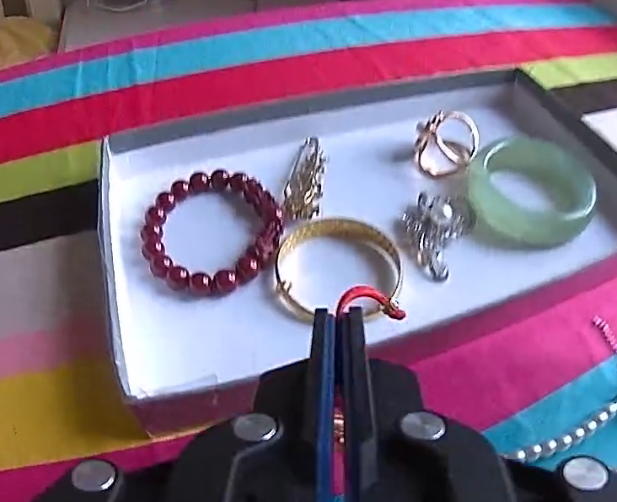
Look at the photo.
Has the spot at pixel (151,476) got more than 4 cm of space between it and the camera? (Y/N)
Y
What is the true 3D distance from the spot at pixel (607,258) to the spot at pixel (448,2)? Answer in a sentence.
A string stretched from the spot at pixel (607,258) to the spot at pixel (448,2) would measure 41 cm.
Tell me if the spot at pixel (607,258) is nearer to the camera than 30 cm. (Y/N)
Y
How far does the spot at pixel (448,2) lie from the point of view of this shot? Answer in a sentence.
From the lens, the spot at pixel (448,2) is about 52 cm away.
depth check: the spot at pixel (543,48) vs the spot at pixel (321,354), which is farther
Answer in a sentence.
Looking at the spot at pixel (543,48) and the spot at pixel (321,354), the one further back is the spot at pixel (543,48).
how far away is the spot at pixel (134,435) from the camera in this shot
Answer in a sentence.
Measured from the camera, the spot at pixel (134,435) is 20 cm away.
